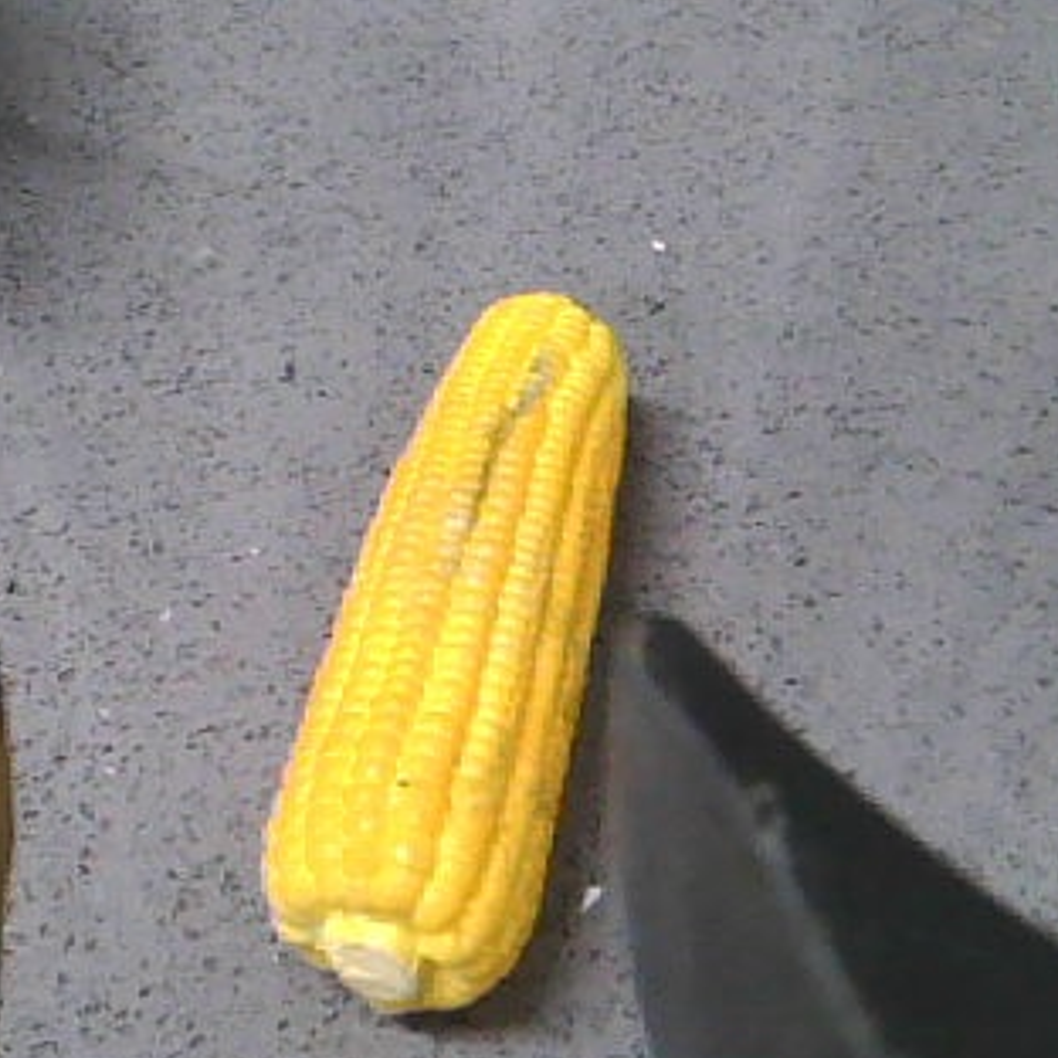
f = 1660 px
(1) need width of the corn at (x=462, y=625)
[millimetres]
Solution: 47 millimetres
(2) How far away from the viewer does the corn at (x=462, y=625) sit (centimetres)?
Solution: Roughly 29.8 centimetres.
